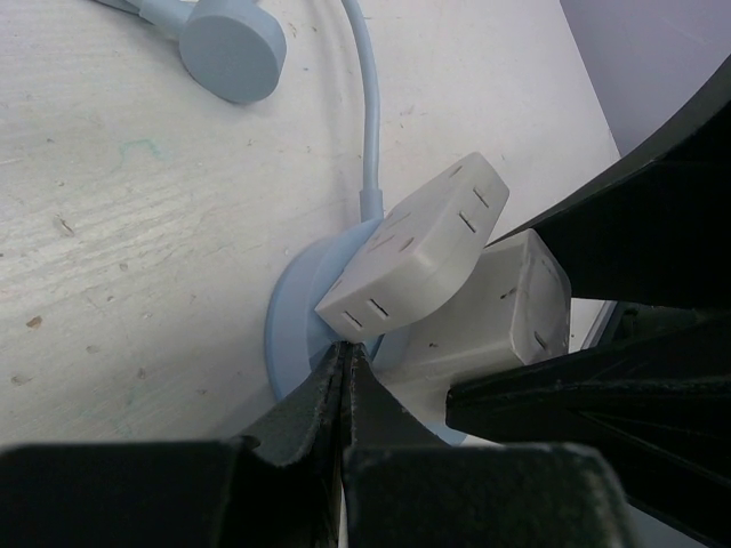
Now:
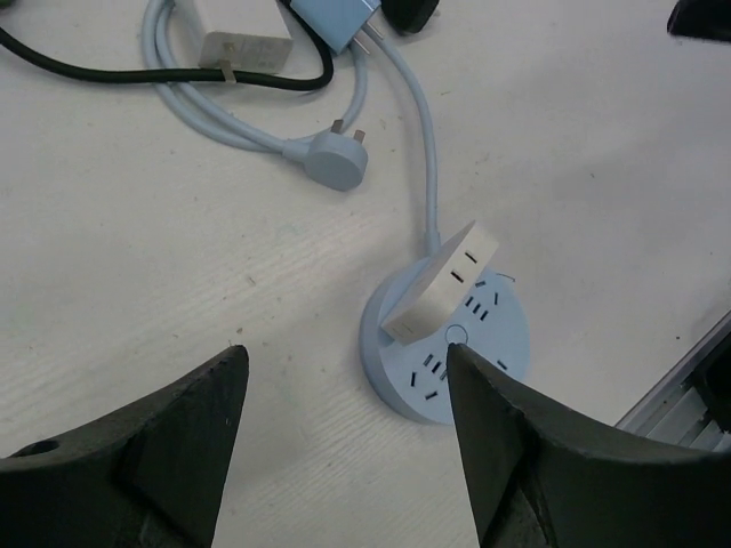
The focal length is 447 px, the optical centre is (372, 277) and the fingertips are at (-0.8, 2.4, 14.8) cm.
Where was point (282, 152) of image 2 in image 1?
[139, 9]
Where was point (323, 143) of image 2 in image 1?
[222, 6]
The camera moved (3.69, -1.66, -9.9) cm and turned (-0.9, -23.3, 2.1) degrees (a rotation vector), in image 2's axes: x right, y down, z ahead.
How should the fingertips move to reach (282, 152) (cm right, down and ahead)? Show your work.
Match in image 1: (139, 9)
Lens distortion: small
With the camera's turn undone = (139, 9) rotated by (0.9, 23.3, -2.1) degrees = (329, 36)
Shift in y = 36 - 152 = -116 px
Pixels from centre = 36 - 277 = -241 px
Depth = (focal length * move down - pixels from centre * move ahead) / shift = (447 * (-1.66) - (-241) * (-9.9)) / (-116) = (-742.02 - 2385.9) / (-116) = -3127.92 / (-116) = 27.0 cm
Right of the camera = (x - centre x) * depth / focal length = (282 - 372) * 27.0 / 447 = -5.4 cm
Down from the camera = (y - centre y) * depth / focal length = (152 - 277) * 27.0 / 447 = -7.6 cm
From the fingertips = (right, down, depth) - fingertips = (-5.4, -7.6, 27.0) - (-0.8, 2.4, 14.8) = (-4.6, -10.0, 12.2) cm
Between the fingers? no
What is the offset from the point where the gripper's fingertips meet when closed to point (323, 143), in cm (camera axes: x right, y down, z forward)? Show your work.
Match in image 1: (222, 6)
Lens distortion: small
With the camera's turn undone = (222, 6) rotated by (0.9, 23.3, -2.1) degrees = (399, 13)
Shift in y = 13 - 143 = -130 px
Pixels from centre = 13 - 277 = -264 px
Depth = (focal length * move down - pixels from centre * move ahead) / shift = (447 * (-1.66) - (-264) * (-9.9)) / (-130) = (-742.02 - 2613.6) / (-130) = -3355.62 / (-130) = 25.8 cm
Right of the camera = (x - centre x) * depth / focal length = (323 - 372) * 25.8 / 447 = -2.8 cm
Down from the camera = (y - centre y) * depth / focal length = (143 - 277) * 25.8 / 447 = -7.7 cm
From the fingertips = (right, down, depth) - fingertips = (-2.8, -7.7, 25.8) - (-0.8, 2.4, 14.8) = (-2.0, -10.1, 11.0) cm
Between the fingers? no
